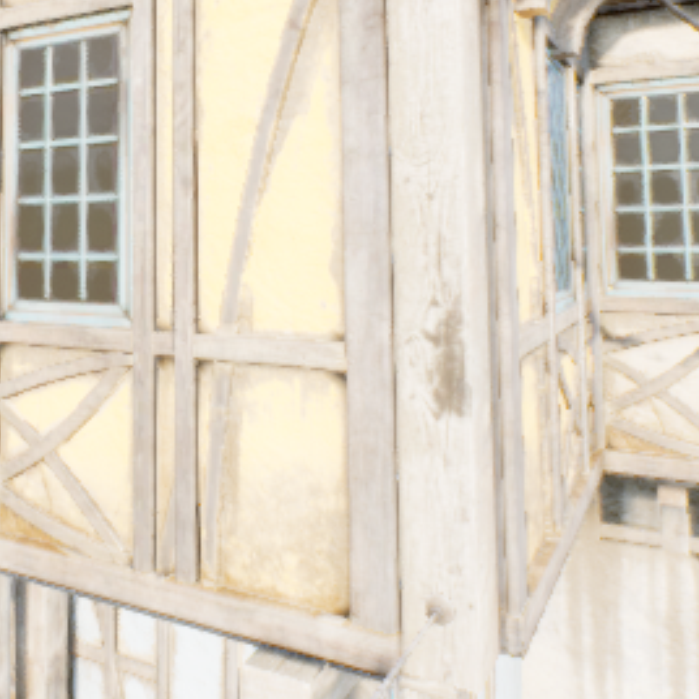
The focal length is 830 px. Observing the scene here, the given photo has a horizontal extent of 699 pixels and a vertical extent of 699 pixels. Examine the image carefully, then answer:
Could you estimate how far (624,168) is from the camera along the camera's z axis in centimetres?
562

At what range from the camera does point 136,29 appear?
316cm

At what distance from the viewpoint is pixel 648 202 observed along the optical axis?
560 cm

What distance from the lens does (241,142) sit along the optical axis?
311 cm

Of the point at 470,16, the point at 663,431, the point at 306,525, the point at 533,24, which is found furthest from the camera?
the point at 663,431

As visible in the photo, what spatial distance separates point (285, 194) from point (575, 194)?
2503mm

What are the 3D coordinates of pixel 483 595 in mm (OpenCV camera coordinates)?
(397, 773, 3122)

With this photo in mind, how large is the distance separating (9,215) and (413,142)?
1884 millimetres

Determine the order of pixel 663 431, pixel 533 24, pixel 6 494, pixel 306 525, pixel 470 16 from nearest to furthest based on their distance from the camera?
1. pixel 470 16
2. pixel 306 525
3. pixel 6 494
4. pixel 533 24
5. pixel 663 431

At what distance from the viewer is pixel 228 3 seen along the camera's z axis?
306cm

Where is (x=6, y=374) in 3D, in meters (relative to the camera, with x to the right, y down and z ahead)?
(-1.55, 0.13, 3.66)

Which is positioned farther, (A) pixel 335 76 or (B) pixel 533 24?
(B) pixel 533 24

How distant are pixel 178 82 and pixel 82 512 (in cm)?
183

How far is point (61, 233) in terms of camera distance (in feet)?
11.4

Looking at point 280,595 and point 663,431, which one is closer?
point 280,595

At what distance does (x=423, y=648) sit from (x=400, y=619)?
0.11 meters

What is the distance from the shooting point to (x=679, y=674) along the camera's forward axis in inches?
257

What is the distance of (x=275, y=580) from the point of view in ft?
10.8

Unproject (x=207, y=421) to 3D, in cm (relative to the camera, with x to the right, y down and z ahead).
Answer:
(-56, 27, 331)

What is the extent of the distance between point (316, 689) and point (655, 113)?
4.04m

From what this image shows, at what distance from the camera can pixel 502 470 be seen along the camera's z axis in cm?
327

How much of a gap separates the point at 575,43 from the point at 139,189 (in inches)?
98.7

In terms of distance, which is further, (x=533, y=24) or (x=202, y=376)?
(x=533, y=24)
